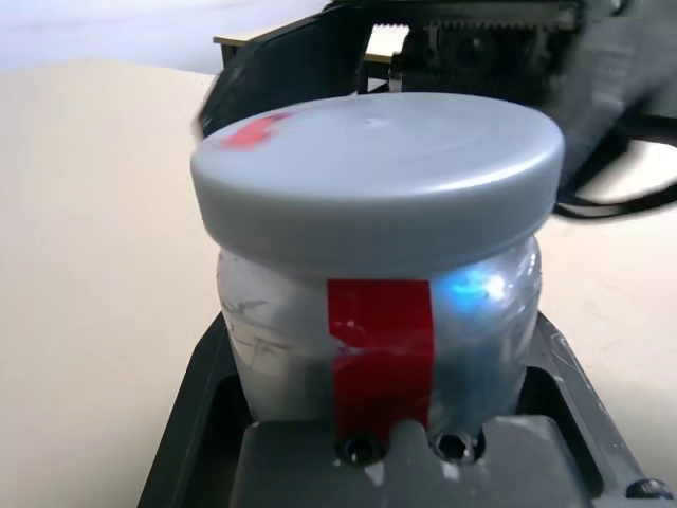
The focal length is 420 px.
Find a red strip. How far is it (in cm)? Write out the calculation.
Position in the image: (382, 318)
Endpoints: (334, 360), (433, 360)
Size in pixels = 433 - 334 = 99 px
Real size: about 1.5 cm
Depth = focal length * real size / size in pixels = 420 * 1.5 / 99 = 6.4 cm
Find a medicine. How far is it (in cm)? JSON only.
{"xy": [372, 221], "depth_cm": 5.4}
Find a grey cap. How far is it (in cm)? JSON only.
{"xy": [379, 185], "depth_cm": 5.5}
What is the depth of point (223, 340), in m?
0.09
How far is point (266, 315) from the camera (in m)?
0.07
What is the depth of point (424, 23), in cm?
14.4
